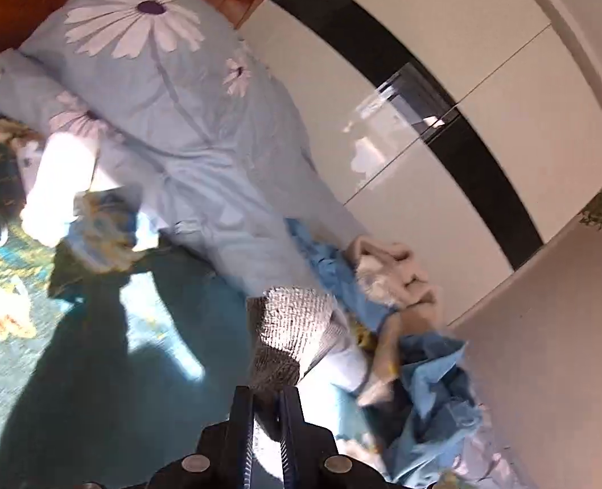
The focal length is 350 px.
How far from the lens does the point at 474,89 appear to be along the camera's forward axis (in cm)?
155.5

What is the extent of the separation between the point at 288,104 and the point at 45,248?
3.634ft

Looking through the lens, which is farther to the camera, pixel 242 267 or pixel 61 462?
pixel 242 267

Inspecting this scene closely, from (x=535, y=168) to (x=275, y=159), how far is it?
158.0cm

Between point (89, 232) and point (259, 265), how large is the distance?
0.728 feet

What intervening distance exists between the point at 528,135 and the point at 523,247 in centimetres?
67.4

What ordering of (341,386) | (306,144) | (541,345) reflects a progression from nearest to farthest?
(341,386) < (306,144) < (541,345)

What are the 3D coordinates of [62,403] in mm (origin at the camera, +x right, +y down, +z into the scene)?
(-173, 110, 190)

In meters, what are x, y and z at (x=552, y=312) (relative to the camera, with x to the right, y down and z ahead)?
(2.374, 0.505, 2.605)

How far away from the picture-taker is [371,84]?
1.59 m

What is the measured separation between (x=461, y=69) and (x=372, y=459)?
180.3 cm

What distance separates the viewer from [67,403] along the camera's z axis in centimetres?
19.3

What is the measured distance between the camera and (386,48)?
151.5 cm

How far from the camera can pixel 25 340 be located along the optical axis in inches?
7.85

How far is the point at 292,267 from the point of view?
0.49 meters

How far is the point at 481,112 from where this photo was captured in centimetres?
159.5

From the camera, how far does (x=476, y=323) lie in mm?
3336

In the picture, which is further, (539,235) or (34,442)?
(539,235)

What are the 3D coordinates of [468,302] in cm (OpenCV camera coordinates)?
(105.9, 32.1, 199.2)

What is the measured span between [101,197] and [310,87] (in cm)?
144.0

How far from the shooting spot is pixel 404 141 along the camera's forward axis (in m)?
1.69

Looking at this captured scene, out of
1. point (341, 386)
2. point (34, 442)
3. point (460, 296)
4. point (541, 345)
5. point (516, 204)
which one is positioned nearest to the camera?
point (34, 442)

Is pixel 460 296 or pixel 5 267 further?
pixel 460 296
